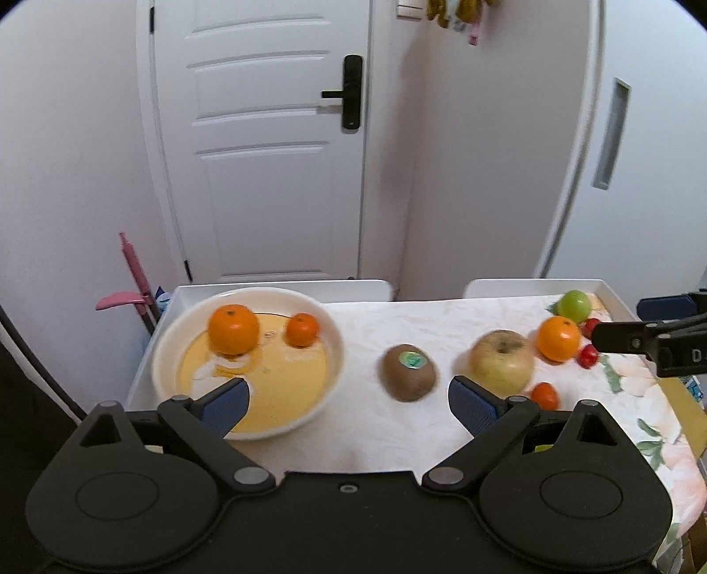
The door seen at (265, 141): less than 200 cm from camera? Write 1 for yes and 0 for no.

1

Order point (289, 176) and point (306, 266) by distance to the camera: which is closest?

Point (289, 176)

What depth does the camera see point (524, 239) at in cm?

~54.5 cm

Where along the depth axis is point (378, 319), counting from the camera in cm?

~40.7 cm

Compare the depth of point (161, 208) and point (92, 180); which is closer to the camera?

Point (92, 180)

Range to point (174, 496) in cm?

~4.9 cm

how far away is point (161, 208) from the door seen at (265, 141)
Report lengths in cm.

~51.3 cm

